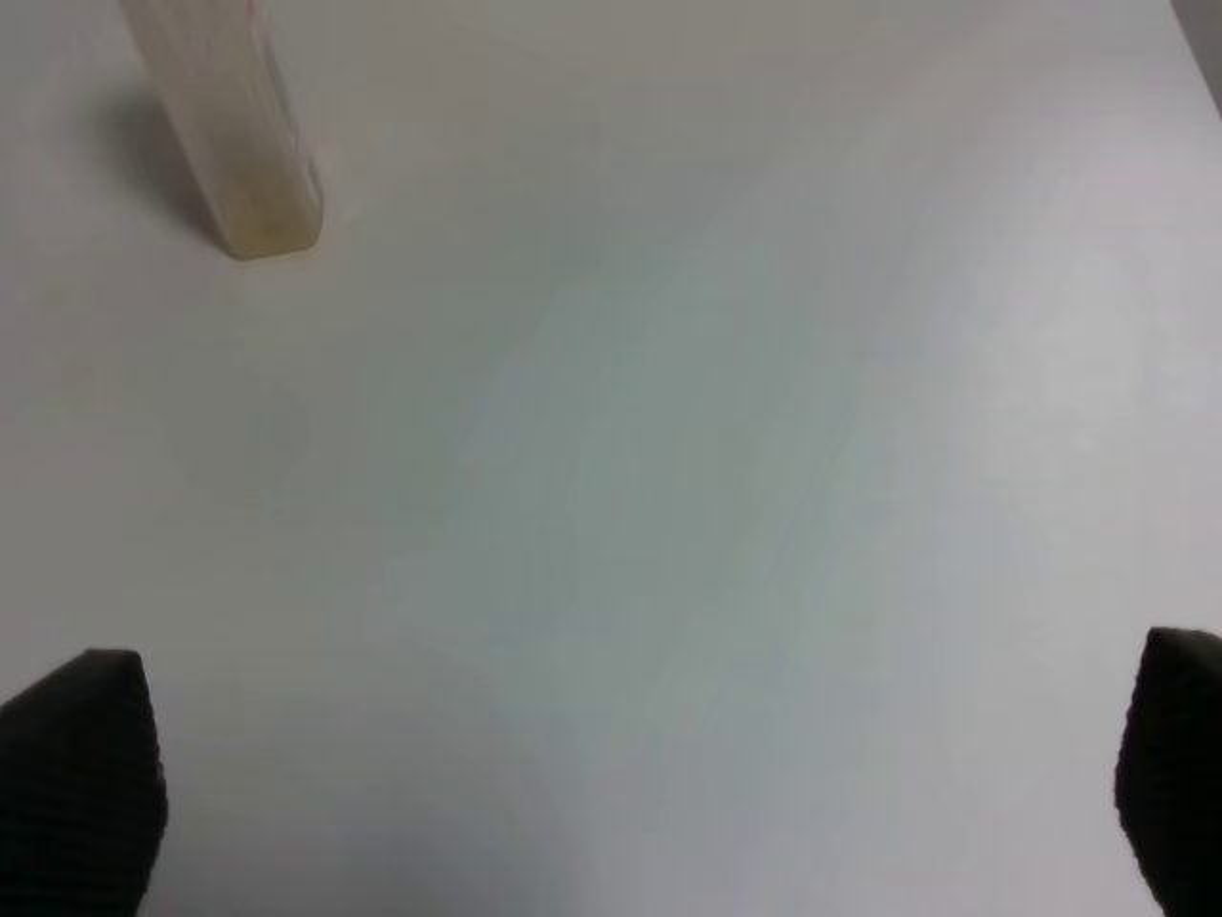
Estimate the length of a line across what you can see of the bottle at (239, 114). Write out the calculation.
Physical size ≈ 4.1 cm
Opposite edges: (178, 138), (287, 97)
Size in the image = √((287 - 178)² + (138 - 97)²) = 116 px
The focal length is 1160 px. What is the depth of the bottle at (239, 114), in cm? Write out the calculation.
Distance from the camera = focal length · physical size / size in the image = 1160 · 4.1 / 116 = 41.0 cm
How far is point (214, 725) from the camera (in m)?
0.364
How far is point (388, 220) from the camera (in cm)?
49.1
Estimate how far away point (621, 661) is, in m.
0.380
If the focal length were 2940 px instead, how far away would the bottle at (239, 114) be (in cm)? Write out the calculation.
Distance from the camera = focal length · physical size / size in the image = 2940 · 4.1 / 116 = 103.9 cm
